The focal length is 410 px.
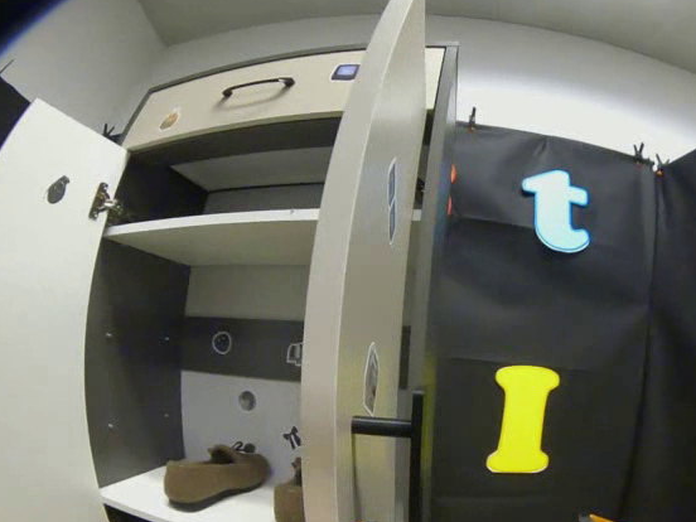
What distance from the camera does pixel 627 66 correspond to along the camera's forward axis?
52.82 inches

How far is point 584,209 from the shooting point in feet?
3.122

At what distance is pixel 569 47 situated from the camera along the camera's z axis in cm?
140.6

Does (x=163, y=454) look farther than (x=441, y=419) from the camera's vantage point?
No

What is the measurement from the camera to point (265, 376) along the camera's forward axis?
0.704m

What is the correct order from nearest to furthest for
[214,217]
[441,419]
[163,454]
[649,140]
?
1. [214,217]
2. [163,454]
3. [441,419]
4. [649,140]

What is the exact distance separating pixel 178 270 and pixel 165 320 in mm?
116

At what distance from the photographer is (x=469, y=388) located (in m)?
0.870

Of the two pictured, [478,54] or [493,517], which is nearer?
[493,517]

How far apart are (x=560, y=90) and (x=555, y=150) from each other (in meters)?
0.519

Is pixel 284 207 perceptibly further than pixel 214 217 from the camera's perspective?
Yes

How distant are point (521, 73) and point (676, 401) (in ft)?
4.721

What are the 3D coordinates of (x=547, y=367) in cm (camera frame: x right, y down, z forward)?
(47.6, 28.4, 84.3)

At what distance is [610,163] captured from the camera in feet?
3.294

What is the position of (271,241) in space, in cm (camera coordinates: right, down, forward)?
(-11.6, -3.6, 60.3)

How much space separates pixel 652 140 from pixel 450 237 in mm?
899

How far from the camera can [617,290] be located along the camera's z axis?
0.861m

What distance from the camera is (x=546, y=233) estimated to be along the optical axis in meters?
0.944

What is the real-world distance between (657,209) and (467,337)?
0.720 metres

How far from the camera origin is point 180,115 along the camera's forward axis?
59.0 centimetres

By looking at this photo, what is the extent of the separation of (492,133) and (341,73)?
713 mm

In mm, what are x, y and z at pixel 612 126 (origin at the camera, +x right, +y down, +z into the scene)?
(917, -646, 1215)

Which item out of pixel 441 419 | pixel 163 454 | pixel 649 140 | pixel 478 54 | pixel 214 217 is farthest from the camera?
pixel 478 54
